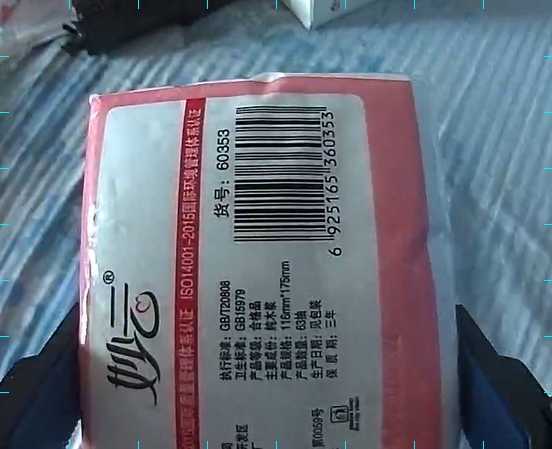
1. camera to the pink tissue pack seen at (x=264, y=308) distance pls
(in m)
0.093 metres
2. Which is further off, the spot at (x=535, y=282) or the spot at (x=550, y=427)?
the spot at (x=535, y=282)
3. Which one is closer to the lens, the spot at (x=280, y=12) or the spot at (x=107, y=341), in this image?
the spot at (x=107, y=341)
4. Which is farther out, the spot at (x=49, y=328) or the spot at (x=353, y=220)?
the spot at (x=49, y=328)
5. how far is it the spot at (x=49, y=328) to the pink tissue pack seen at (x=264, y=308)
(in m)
0.155 metres
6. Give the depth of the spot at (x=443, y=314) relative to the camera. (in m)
0.093 metres
